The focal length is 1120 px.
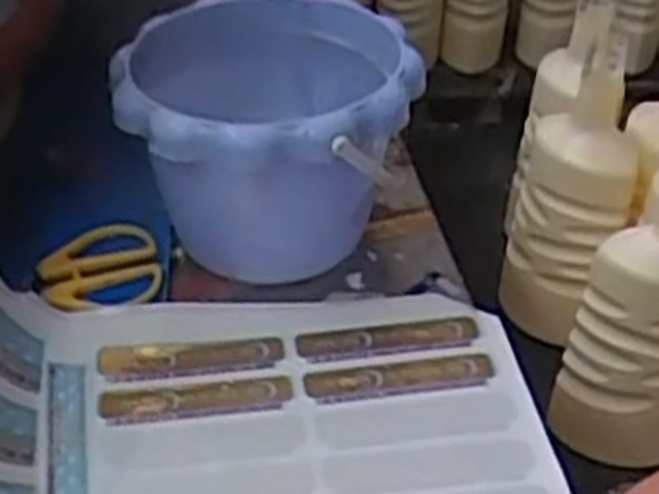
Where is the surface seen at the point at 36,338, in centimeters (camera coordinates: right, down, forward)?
(-14.3, 4.5, 53.9)

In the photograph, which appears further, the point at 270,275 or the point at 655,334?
the point at 655,334

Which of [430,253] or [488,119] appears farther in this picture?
[488,119]

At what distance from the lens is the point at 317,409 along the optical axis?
1.733 ft

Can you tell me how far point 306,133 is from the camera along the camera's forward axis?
503 millimetres

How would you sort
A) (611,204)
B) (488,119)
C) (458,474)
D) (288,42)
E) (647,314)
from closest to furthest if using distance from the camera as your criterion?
(458,474)
(288,42)
(647,314)
(611,204)
(488,119)

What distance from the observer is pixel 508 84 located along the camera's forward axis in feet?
4.715

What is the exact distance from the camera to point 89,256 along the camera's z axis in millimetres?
591

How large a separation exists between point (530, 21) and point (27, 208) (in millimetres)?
928

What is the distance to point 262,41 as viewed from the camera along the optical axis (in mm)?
643

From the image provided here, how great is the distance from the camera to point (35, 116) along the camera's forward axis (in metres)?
0.661

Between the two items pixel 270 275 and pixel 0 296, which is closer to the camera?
pixel 0 296

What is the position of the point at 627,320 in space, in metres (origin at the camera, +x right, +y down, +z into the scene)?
(0.201, 0.050, 0.770)

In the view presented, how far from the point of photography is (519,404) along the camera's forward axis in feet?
1.741

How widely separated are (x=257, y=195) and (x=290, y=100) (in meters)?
0.118

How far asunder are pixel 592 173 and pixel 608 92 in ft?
0.243

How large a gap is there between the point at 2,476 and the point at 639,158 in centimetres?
60.2

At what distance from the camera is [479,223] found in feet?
3.882

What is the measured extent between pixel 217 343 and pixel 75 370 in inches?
2.83

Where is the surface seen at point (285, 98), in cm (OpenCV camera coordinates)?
(-2.5, -8.4, 63.9)

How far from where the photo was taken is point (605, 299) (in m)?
0.765

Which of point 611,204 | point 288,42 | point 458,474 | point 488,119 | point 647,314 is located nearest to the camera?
point 458,474

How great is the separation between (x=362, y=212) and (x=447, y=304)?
7.0 centimetres
